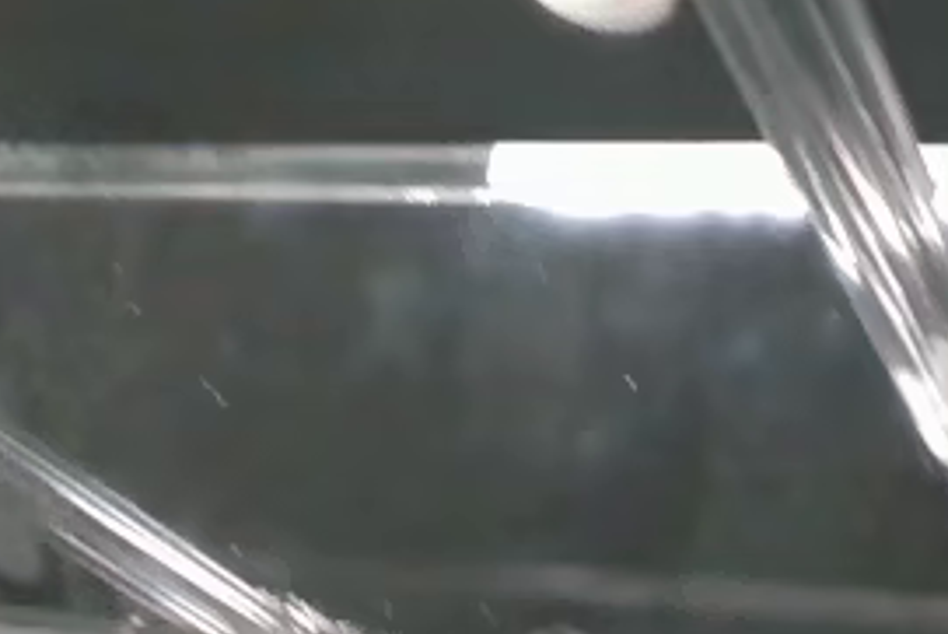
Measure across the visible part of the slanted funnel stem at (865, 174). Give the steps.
Actual size ~ 1.4 cm
Endpoints: (806, 200), (918, 152)
Size in the image = sqrt((918 - 806)**2 + (200 - 152)**2) = 122 px
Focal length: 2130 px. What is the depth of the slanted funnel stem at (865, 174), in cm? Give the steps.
Depth = focal length * actual size / size in the image = 2130 * 1.4 / 122 = 24.4 cm
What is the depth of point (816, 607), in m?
0.31
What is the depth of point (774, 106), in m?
0.22
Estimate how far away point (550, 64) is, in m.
0.36
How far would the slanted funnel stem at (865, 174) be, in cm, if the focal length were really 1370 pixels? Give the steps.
Depth = focal length * actual size / size in the image = 1370 * 1.4 / 122 = 15.7 cm
